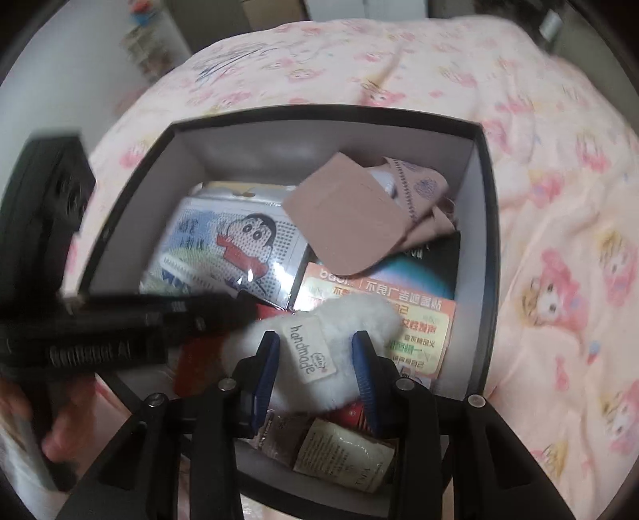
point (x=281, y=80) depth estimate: 37.9 centimetres
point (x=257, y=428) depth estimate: 6.5 centimetres
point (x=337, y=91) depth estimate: 32.0 centimetres
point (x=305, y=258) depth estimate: 18.2 centimetres
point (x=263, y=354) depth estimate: 9.5 centimetres
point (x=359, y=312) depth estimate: 13.3 centimetres
